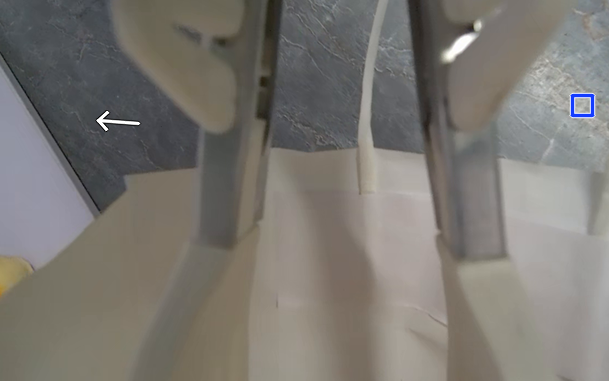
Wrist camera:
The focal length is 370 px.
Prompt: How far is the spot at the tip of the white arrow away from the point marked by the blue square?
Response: 11.8 inches

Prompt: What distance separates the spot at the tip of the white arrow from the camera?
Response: 10.9 inches

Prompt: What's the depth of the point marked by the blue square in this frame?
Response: 6.4 inches

